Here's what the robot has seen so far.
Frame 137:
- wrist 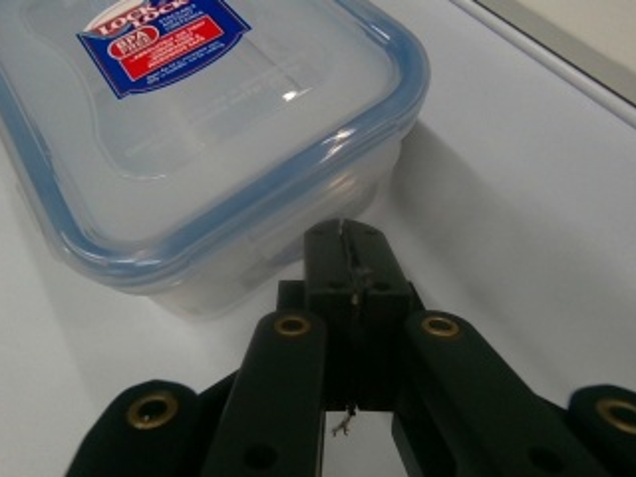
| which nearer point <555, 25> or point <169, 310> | point <169, 310> |
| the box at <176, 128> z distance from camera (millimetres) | 94 |
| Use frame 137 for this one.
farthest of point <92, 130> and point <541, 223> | point <541, 223> |
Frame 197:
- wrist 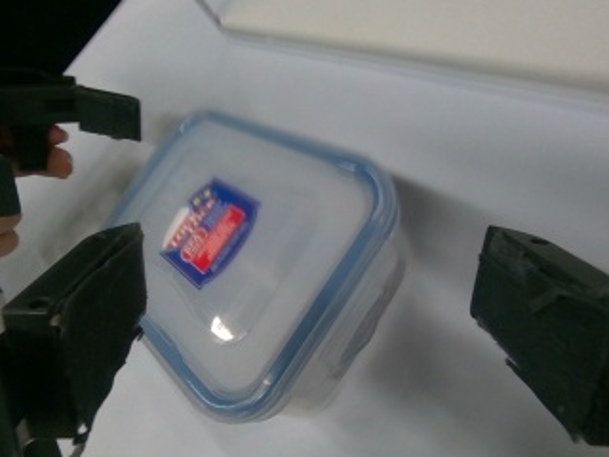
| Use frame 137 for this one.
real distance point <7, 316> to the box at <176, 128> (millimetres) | 88 |
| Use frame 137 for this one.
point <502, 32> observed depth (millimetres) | 168 |
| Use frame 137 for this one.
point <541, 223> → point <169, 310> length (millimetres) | 114 |
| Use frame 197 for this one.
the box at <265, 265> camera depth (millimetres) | 131 |
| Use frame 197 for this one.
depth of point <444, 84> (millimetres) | 193 |
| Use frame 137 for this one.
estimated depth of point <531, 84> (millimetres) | 158 |
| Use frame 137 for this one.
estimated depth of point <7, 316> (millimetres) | 128 |
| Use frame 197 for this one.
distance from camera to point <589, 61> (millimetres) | 152 |
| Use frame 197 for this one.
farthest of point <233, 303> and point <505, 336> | point <233, 303> |
